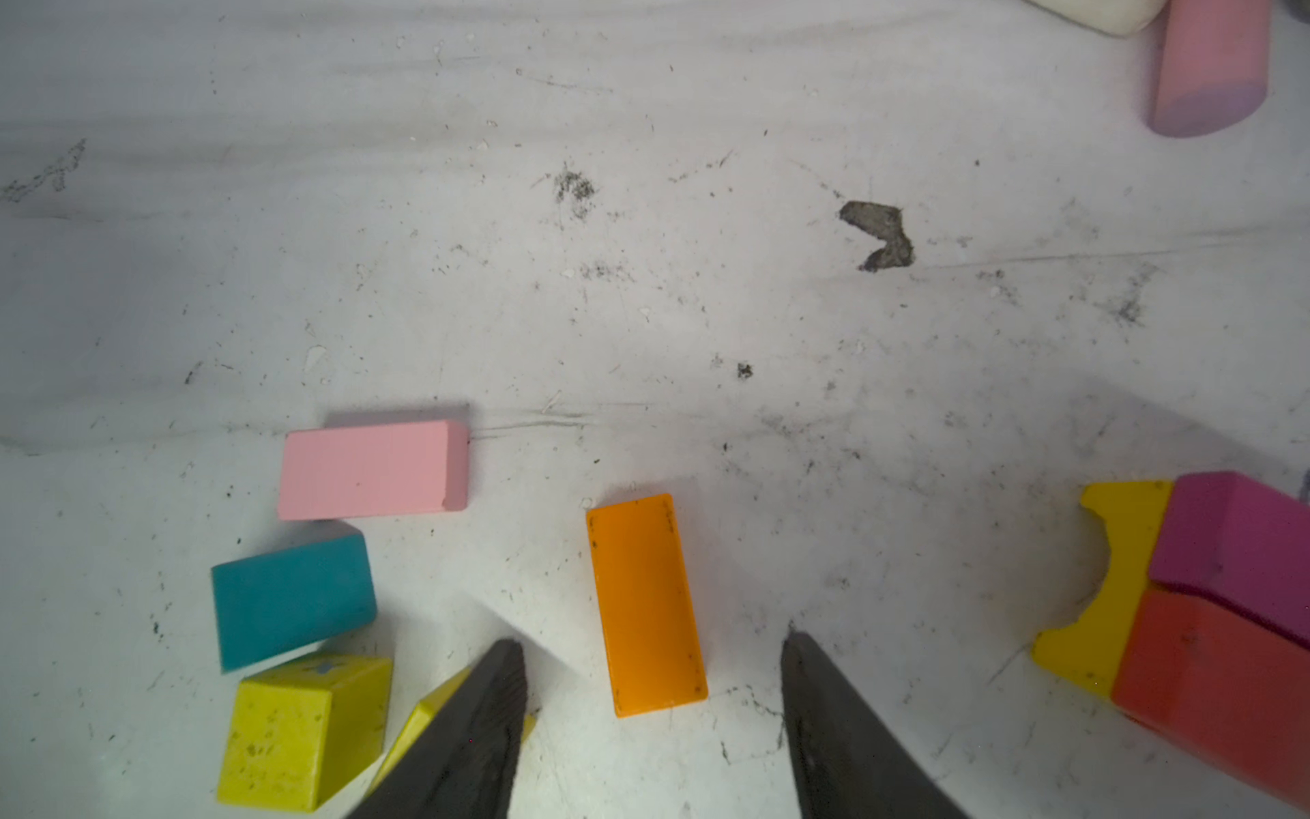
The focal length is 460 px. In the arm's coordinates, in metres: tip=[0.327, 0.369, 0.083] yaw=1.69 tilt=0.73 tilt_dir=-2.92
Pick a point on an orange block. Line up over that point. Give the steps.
Orange block: at (647, 602)
Where the gripper would land: (657, 612)
Gap right in the image: about -0.004 m
Gap up in the image: about 0.002 m
Image right, in the arm's axes = (cos(yaw), sin(yaw)) = (cos(1.69), sin(1.69)) = (-0.119, 0.993)
Image up, in the arm's axes = (-sin(yaw), cos(yaw)) = (-0.993, -0.119)
Move = gap right * image right + gap up * image up = -0.004 * (-0.119, 0.993) + 0.002 * (-0.993, -0.119) = (-0.002, -0.004) m
New position = tip + move = (0.327, 0.369) + (-0.002, -0.004) = (0.325, 0.365) m
Length of the move = sqrt((-0.002)^2 + (-0.004)^2) = 0.004 m
Lined up already (within 0.02 m)? 0.004 < 0.02, so yes
